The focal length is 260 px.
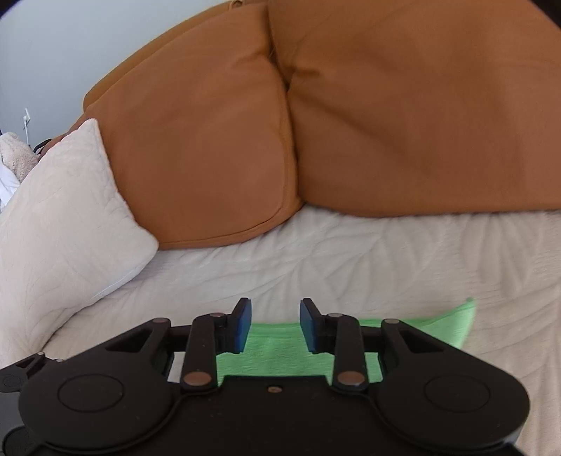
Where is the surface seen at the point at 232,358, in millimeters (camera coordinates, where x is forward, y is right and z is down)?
(201, -36, 97)

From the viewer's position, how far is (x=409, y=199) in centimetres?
26.0

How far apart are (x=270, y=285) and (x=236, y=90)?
0.263 m

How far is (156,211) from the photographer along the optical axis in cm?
35.1

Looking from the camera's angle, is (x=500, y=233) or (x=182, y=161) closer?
(x=500, y=233)

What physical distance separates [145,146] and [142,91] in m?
0.137

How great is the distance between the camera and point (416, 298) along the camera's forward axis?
195 mm

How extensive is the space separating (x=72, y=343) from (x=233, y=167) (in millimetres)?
335

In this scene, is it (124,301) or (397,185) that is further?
(124,301)

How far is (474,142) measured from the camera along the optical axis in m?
0.210

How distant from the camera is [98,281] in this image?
0.948 feet

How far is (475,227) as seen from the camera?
0.723 ft

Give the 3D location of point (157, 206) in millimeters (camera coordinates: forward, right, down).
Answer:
(350, -170, -52)

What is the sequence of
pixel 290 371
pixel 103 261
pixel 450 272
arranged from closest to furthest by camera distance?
pixel 290 371 → pixel 450 272 → pixel 103 261

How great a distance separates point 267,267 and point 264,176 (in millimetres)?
110

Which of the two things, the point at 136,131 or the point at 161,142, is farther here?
the point at 136,131

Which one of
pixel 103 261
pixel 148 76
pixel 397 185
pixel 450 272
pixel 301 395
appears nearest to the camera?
pixel 301 395

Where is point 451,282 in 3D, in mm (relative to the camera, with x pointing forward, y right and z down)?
(192, 155, 36)

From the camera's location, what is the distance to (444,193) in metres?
0.240

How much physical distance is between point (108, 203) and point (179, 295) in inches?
6.65

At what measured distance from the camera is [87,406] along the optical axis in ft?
0.124

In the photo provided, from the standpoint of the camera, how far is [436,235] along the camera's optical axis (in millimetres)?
235

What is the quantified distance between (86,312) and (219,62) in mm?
424
